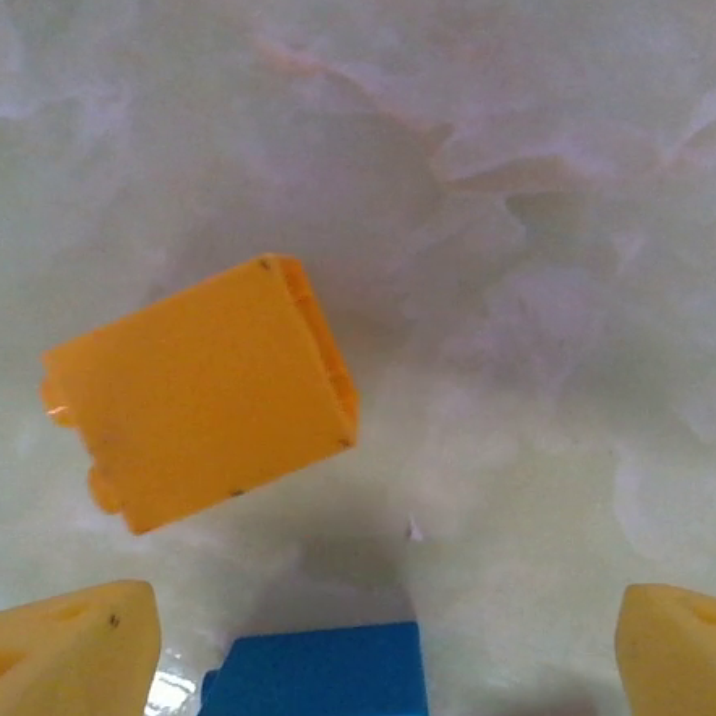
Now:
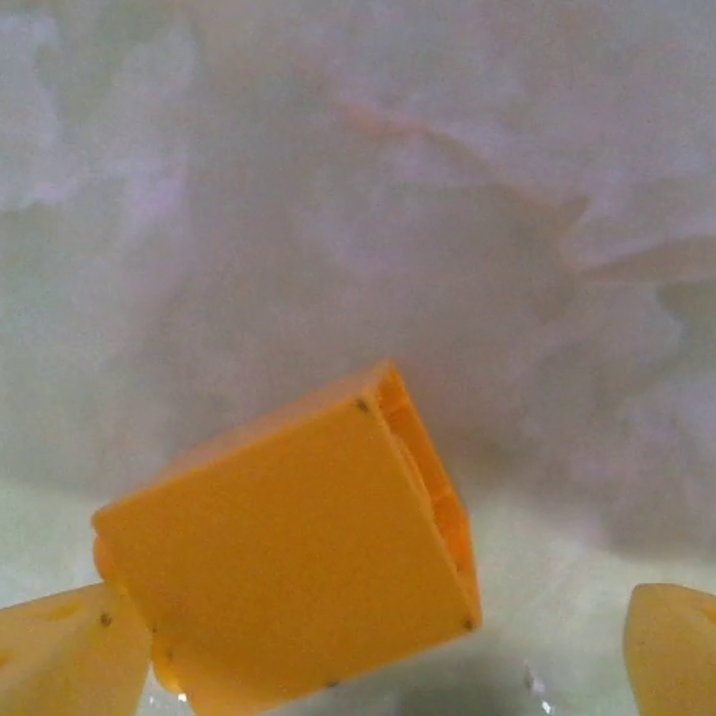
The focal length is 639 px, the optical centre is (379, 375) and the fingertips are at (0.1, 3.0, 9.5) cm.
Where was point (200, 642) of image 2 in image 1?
[129, 461]
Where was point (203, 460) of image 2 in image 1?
[135, 312]
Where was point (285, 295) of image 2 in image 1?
[209, 200]
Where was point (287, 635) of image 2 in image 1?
[200, 448]
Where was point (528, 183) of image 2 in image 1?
[405, 113]
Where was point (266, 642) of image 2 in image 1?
[182, 453]
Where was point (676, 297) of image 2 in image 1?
[520, 205]
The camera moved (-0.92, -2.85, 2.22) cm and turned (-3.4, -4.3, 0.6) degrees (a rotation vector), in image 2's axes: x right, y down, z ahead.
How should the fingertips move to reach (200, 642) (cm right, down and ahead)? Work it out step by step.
Match in image 1: (129, 461)
Lens distortion: small
Corrected for the turn = (129, 461) rotated by (3.4, 4.3, -0.6) degrees = (185, 423)
Parallax in y = 423 − 642 = -219 px
Pixels from centre = 423 − 375 = 48 px
Depth = (focal length × move down − pixels from centre × move ahead) ÷ parallax = (639 × (-2.85) − 48 × 2.22) ÷ (-219) = (-1821.15 − 106.56) ÷ (-219) = -1927.71 ÷ (-219) = 8.8 cm
Right of the camera = (x − centre x) × depth ÷ focal length = (200 − 379) × 8.8 ÷ 639 = -2.5 cm
Down from the camera = (y − centre y) × depth ÷ focal length = (642 − 375) × 8.8 ÷ 639 = 3.7 cm
From the fingertips = (right, down, depth) − fingertips = (-2.5, 3.7, 8.8) − (0.1, 3.0, 9.5) = (-2.6, 0.7, -0.7) cm
Is that point where the fingertips would close? maybe
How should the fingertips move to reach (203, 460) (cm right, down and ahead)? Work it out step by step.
Match in image 1: (135, 312)
Lens distortion: small
Corrected for the turn = (135, 312) rotated by (3.4, 4.3, -0.6) degrees = (186, 278)
Parallax in y = 278 − 460 = -182 px
Pixels from centre = 278 − 375 = -97 px
Depth = (focal length × move down − pixels from centre × move ahead) ÷ parallax = (639 × (-2.85) − (-97) × 2.22) ÷ (-182) = (-1821.15 − (-215.34)) ÷ (-182) = -1605.81 ÷ (-182) = 8.8 cm
Right of the camera = (x − centre x) × depth ÷ focal length = (203 − 379) × 8.8 ÷ 639 = -2.4 cm
Down from the camera = (y − centre y) × depth ÷ focal length = (460 − 375) × 8.8 ÷ 639 = 1.2 cm
From the fingertips = (right, down, depth) − fingertips = (-2.4, 1.2, 8.8) − (0.1, 3.0, 9.5) = (-2.5, -1.8, -0.7) cm
Is that point where the fingertips would close? no
